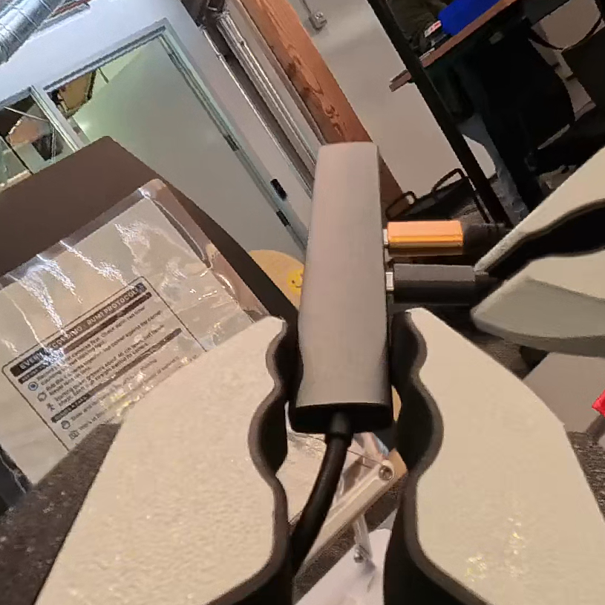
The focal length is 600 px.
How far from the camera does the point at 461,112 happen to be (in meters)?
2.743

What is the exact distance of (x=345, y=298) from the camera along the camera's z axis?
14.1 centimetres

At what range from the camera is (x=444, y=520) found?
0.074 m

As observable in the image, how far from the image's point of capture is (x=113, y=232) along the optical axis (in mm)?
511

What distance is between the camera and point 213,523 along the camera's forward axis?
7.6cm
